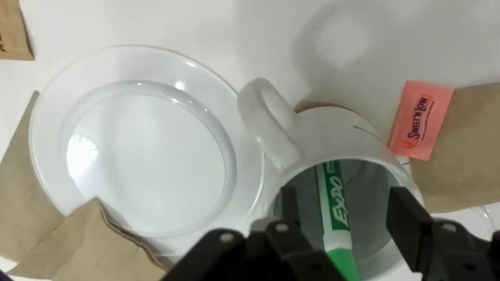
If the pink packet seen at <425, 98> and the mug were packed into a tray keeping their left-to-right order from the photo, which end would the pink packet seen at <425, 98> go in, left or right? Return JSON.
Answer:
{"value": "right"}
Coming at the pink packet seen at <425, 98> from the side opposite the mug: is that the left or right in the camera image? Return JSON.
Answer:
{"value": "right"}
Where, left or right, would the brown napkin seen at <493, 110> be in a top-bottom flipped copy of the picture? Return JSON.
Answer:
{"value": "right"}
